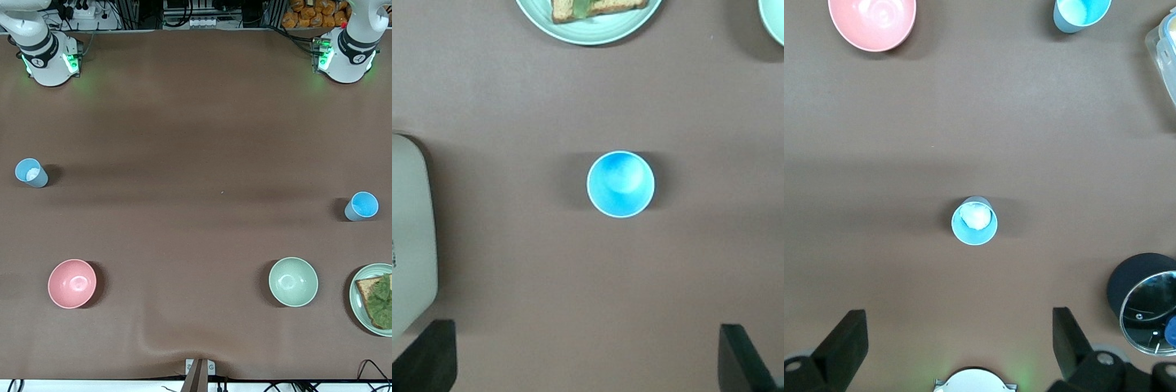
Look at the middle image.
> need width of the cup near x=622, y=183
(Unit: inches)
3.3 inches
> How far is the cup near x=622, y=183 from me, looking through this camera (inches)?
23.0 inches
